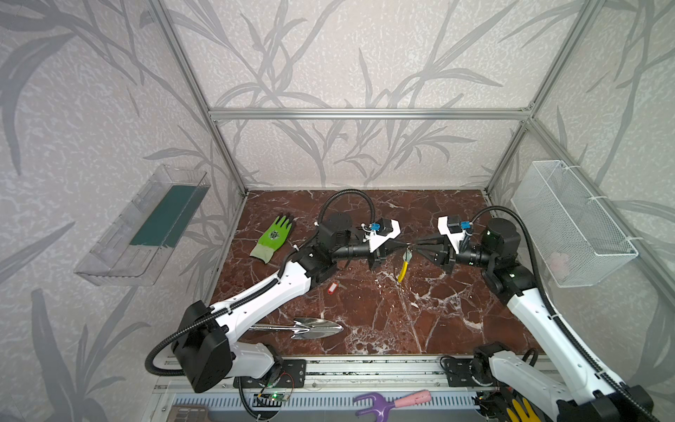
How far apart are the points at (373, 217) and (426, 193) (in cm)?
74.4
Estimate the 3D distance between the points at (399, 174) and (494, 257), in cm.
72.7
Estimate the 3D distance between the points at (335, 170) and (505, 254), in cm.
81.8
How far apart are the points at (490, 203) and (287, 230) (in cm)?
95.7
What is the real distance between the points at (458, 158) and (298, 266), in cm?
91.9
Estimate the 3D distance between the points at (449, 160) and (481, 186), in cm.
25.4
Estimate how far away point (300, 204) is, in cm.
118.1
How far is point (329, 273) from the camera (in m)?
0.57
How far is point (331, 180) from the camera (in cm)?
124.6
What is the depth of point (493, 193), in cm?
126.4
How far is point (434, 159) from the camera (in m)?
1.17
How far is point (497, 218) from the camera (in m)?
0.58
